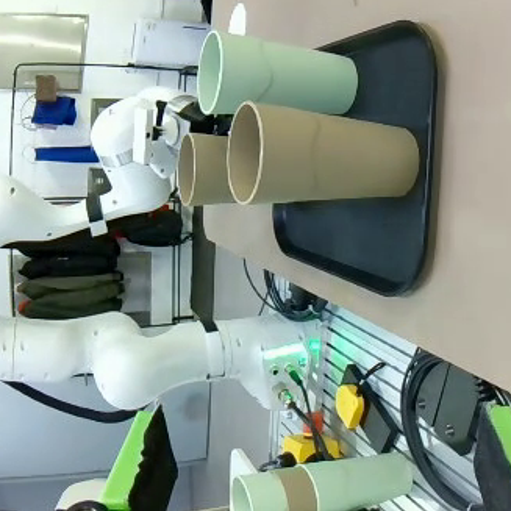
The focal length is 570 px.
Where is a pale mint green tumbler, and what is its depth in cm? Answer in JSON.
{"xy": [241, 67], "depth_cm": 51.7}
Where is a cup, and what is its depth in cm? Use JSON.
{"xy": [286, 153], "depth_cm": 43.3}
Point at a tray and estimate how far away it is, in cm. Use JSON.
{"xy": [371, 241], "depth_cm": 58.2}
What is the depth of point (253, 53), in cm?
52.5
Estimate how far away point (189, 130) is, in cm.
75.8
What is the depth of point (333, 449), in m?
0.955
